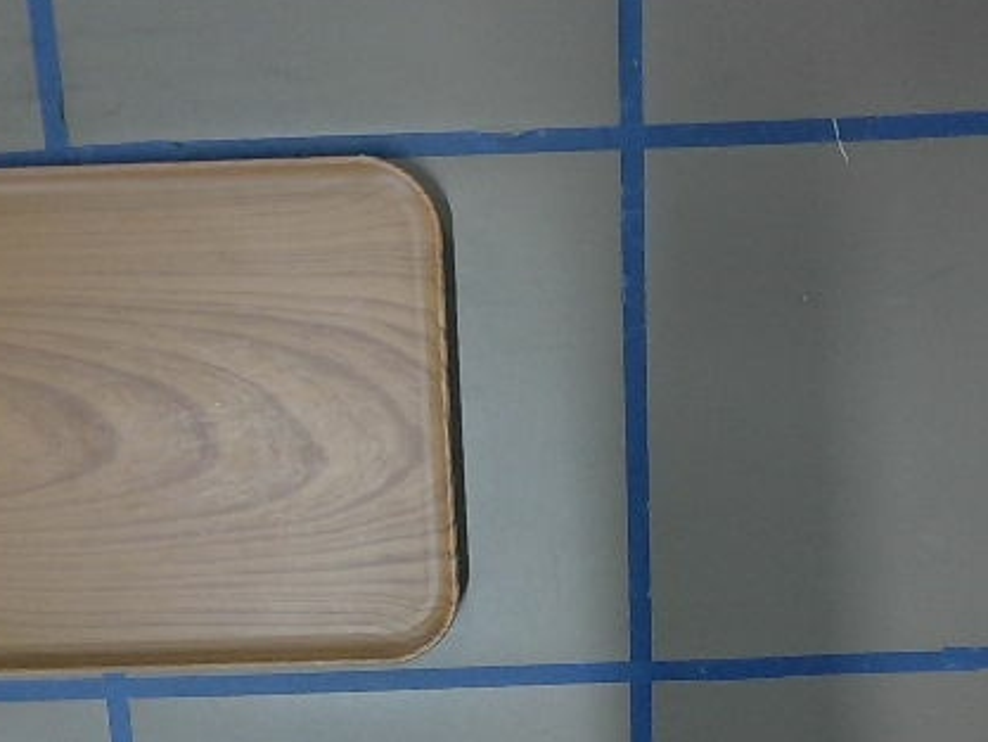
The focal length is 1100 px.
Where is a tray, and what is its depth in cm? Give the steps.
Position in the image: (114, 418)
Endpoints: (108, 168), (121, 665)
Span in pixels = √((121 − 108)² + (665 − 168)²) = 497 px
True span ≈ 22.3 cm
Depth = focal length × true span / span in pixels = 1100 × 22.3 / 497 = 49.4 cm
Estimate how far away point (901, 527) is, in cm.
48.9
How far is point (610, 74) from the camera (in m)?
0.455
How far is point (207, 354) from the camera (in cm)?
47.5
